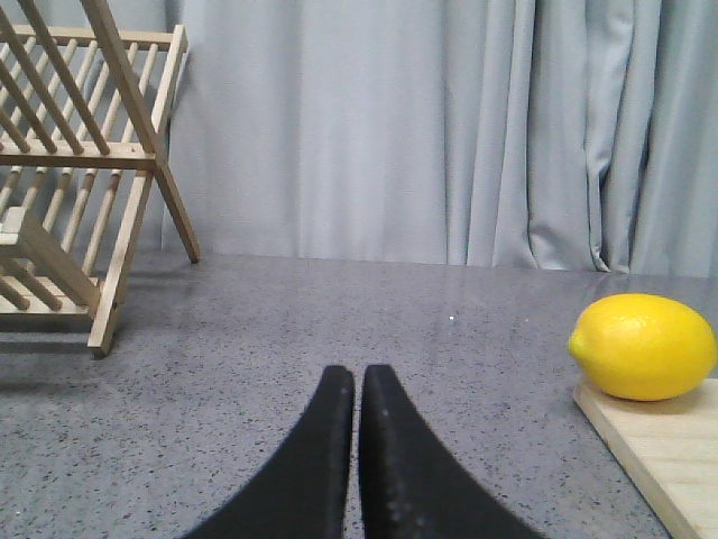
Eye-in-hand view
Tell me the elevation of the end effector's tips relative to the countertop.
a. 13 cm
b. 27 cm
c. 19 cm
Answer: a.
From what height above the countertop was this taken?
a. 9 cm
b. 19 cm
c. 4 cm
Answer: b.
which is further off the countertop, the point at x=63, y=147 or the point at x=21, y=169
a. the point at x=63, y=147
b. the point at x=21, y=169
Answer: a.
